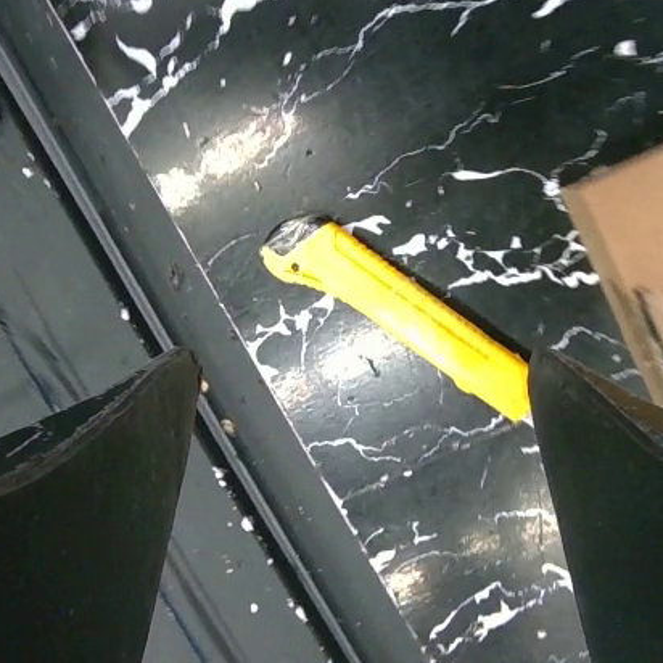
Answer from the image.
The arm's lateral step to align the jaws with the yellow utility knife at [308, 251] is 25 millimeters left.
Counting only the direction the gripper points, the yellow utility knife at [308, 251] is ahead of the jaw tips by 97 millimeters.
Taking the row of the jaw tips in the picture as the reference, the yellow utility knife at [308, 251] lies above it.
